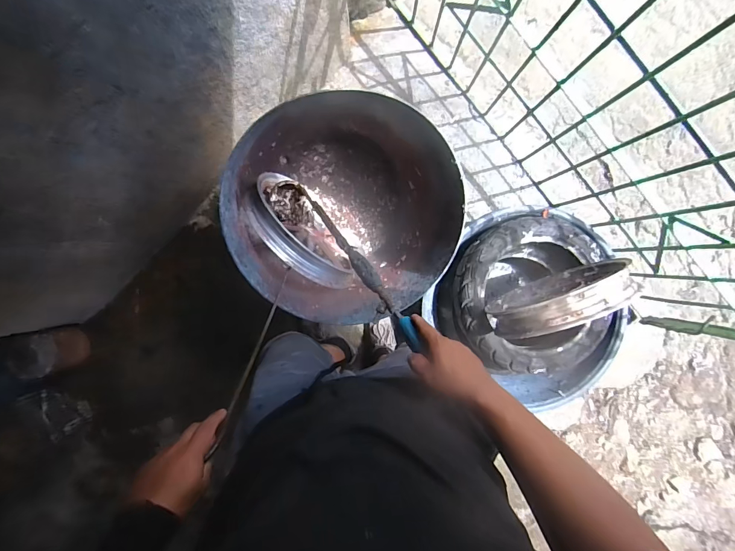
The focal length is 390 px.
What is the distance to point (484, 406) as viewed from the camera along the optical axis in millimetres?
471

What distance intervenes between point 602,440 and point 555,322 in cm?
99.7

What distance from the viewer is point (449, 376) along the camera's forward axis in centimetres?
50.2

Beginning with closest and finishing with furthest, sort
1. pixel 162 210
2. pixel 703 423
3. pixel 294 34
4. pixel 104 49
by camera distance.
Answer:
pixel 104 49
pixel 294 34
pixel 162 210
pixel 703 423

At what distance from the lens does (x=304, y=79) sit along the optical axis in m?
1.252

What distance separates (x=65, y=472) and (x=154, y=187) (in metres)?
1.089

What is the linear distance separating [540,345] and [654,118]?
1015 mm

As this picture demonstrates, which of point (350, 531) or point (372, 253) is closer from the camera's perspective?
point (350, 531)

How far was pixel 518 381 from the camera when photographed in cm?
136.7

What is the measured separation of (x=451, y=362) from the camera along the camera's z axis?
51.0 centimetres

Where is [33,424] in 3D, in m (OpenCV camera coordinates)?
(-1.067, 0.477, 1.234)

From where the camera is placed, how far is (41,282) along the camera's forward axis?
0.946 m

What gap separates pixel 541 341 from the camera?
116.0 centimetres

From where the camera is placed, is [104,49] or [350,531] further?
[104,49]

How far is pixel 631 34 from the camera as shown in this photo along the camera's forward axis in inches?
57.28

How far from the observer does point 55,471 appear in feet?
4.391

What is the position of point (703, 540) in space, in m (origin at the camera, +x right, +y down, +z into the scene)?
(1.456, 1.149, 1.692)

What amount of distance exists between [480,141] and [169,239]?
3.852 feet

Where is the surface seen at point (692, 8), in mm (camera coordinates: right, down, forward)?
(1235, -1016, 1474)

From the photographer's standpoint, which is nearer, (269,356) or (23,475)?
(269,356)

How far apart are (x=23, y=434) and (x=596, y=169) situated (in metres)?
2.232

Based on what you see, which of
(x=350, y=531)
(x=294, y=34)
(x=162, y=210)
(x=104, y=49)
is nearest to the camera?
(x=350, y=531)

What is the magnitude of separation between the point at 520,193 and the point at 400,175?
0.531m
